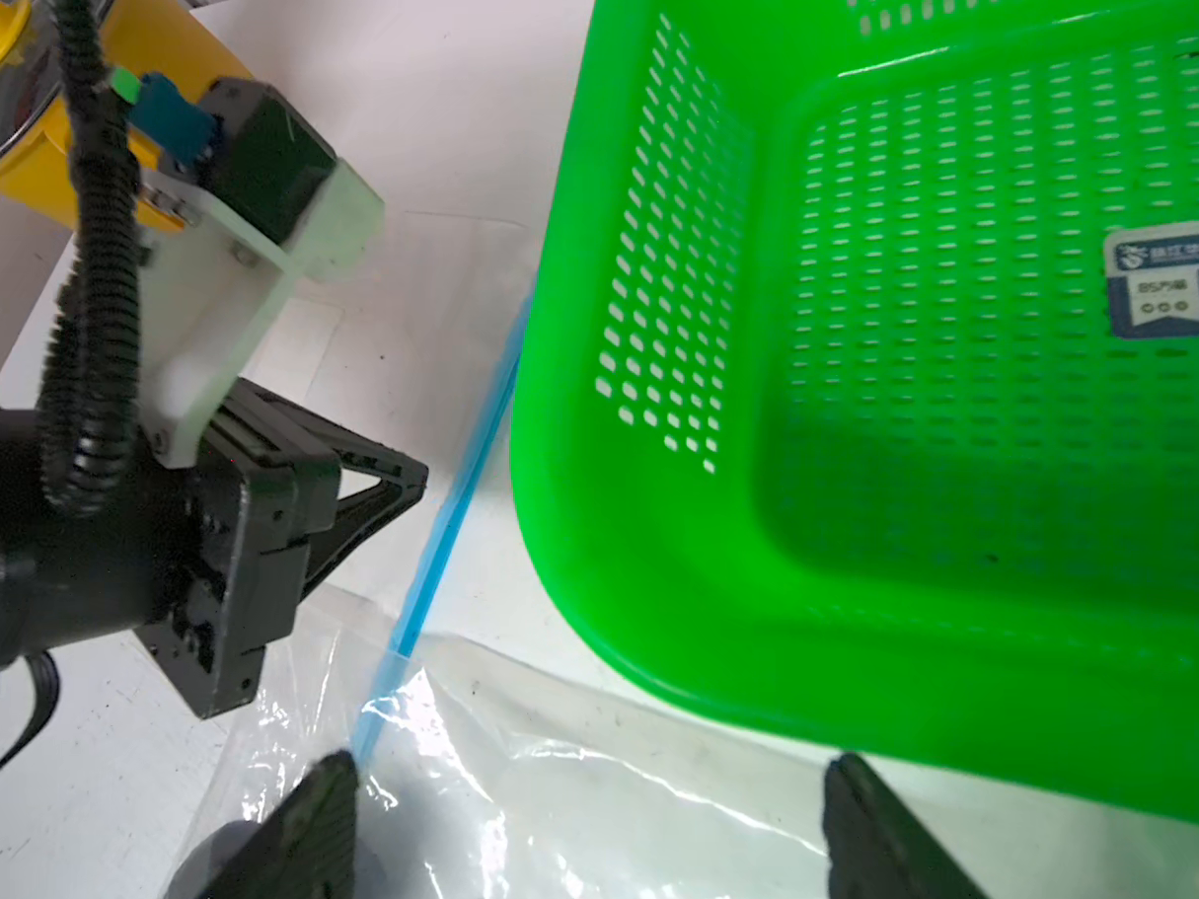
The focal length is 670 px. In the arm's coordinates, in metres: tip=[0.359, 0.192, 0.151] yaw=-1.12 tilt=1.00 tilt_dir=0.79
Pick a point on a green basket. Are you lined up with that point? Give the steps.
Green basket: at (920, 521)
Where the gripper would land if it went straight down: (794, 772)
Offset right in the picture ~ 0.048 m
Offset up in the picture ~ 0.065 m
Picture right, in the arm's axes = (cos(yaw), sin(yaw)) = (cos(-1.12), sin(-1.12)) = (0.436, -0.900)
Picture up, in the arm's axes = (-sin(yaw), cos(yaw)) = (0.900, 0.436)
Move = offset right * picture right + offset up * picture up = 0.048 * (0.436, -0.900) + 0.065 * (0.900, 0.436) = (0.079, -0.015) m
Target = tip + move = (0.359, 0.192) + (0.079, -0.015) = (0.438, 0.177) m
Distance to move = sqrt(0.079**2 + (-0.015)**2) = 0.080 m
Lined up (within 0.02 m)? 0.080 >= 0.02, so no
